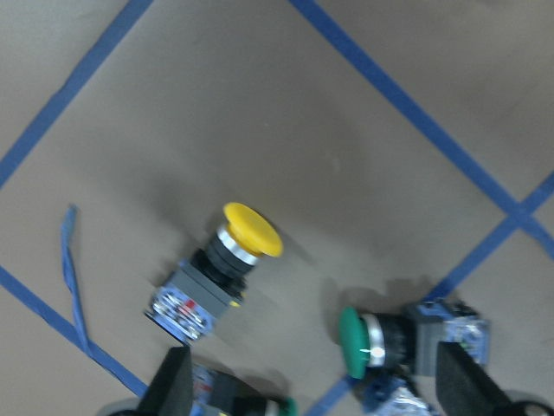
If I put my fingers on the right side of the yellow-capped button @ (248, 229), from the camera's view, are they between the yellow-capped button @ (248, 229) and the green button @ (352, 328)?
yes

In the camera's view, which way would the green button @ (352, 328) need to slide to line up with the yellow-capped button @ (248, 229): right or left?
left

